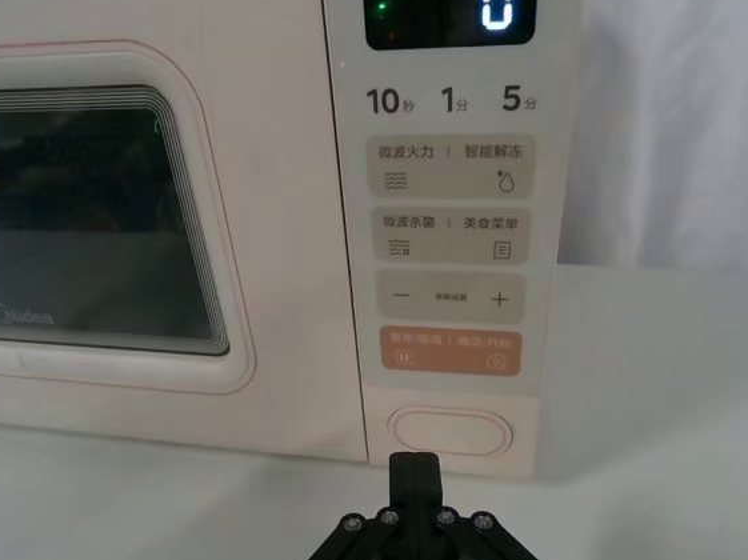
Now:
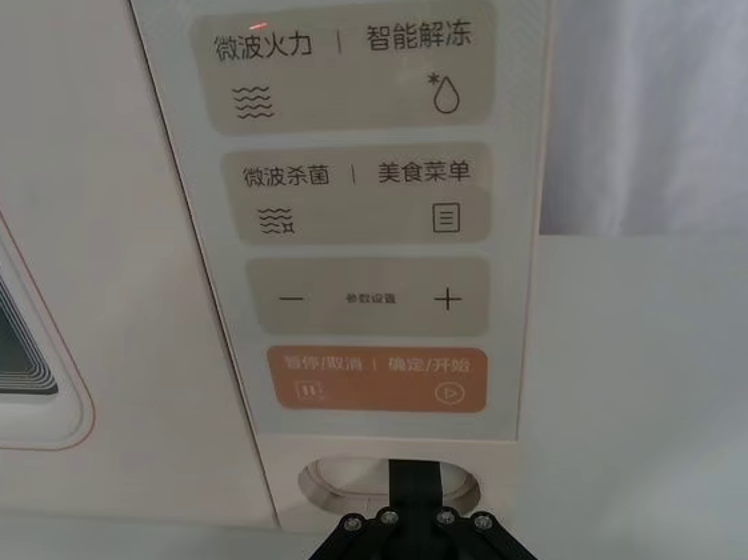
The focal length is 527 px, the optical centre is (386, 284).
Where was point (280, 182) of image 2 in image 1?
[405, 225]
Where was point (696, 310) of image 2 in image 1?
[689, 329]
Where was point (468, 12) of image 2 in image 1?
[521, 141]
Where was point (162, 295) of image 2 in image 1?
[318, 290]
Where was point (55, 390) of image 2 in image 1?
[227, 351]
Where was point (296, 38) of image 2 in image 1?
[425, 148]
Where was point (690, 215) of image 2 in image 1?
[696, 252]
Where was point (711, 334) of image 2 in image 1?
[699, 348]
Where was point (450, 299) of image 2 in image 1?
[501, 299]
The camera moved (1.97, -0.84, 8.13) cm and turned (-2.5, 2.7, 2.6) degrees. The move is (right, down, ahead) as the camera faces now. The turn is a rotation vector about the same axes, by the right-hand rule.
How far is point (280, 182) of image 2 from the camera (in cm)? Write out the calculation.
In image 1: (405, 225)
Lens distortion: small
Without the rotation = (405, 225) rotated by (2.5, -2.7, -2.6) degrees = (377, 201)
Parallax in x = 377 - 280 = 97 px
Pixels from centre = 377 - 386 = -9 px
Depth = (focal length * move right - pixels from centre * move ahead) / parallax = (527 * 1.97 - (-9) * 8.13) / 97 = (1038.19 - (-73.17)) / 97 = 1111.36 / 97 = 11.5 cm
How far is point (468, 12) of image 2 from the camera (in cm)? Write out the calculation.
In image 1: (521, 141)
Lens distortion: small
Without the rotation = (521, 141) rotated by (2.5, -2.7, -2.6) degrees = (489, 112)
Parallax in y = 112 - 12 = 100 px
Pixels from centre = 112 - 284 = -172 px
Depth = (focal length * move down - pixels from centre * move ahead) / parallax = (527 * (-0.84) - (-172) * 8.13) / 100 = (-442.68 - (-1398.36)) / 100 = 955.68 / 100 = 9.6 cm
